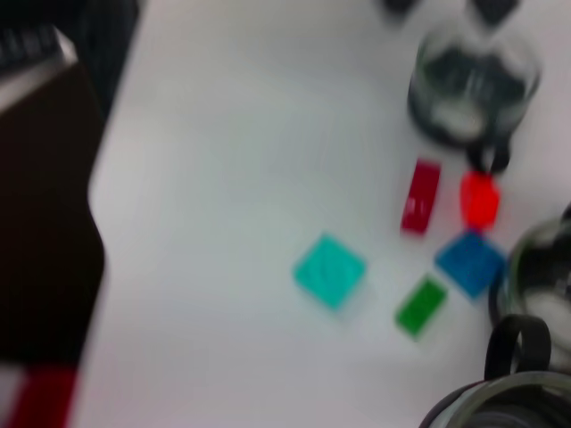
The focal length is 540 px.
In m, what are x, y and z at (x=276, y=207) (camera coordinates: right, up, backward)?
(-0.010, 0.005, -0.342)

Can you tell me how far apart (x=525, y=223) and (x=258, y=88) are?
0.653 feet

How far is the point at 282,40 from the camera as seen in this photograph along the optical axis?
40.7 centimetres

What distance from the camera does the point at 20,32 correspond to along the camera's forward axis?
0.591 m

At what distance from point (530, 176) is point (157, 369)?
10.10 inches

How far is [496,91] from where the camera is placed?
345 millimetres

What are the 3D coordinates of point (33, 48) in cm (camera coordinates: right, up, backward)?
(-29.8, 19.3, -62.9)

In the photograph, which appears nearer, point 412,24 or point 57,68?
point 412,24

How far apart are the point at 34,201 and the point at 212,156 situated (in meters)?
0.454

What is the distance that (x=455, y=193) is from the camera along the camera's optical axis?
34.5cm

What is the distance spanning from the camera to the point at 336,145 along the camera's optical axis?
0.363 m

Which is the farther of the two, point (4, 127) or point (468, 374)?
point (4, 127)

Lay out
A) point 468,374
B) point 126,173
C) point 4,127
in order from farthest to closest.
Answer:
1. point 4,127
2. point 126,173
3. point 468,374

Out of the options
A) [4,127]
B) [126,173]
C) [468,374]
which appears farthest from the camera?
[4,127]

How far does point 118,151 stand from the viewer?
1.187ft

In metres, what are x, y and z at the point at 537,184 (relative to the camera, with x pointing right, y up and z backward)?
(0.156, 0.020, -0.347)

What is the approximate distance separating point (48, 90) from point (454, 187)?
51.1 cm

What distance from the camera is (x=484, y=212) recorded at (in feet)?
1.068

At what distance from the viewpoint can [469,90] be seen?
14.03 inches

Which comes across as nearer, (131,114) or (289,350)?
(289,350)

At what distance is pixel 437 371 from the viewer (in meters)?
0.293

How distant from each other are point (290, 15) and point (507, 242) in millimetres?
233

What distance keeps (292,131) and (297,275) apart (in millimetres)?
109
